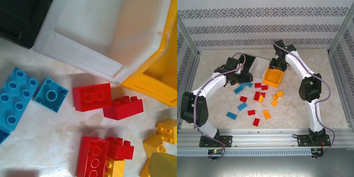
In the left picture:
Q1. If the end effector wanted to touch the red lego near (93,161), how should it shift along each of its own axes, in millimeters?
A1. 33 millimetres right, 99 millimetres down, 90 millimetres forward.

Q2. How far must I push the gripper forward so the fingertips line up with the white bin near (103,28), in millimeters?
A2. 191 millimetres.

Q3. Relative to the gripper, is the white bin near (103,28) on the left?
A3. No.

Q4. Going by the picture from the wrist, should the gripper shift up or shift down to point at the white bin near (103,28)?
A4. Up.

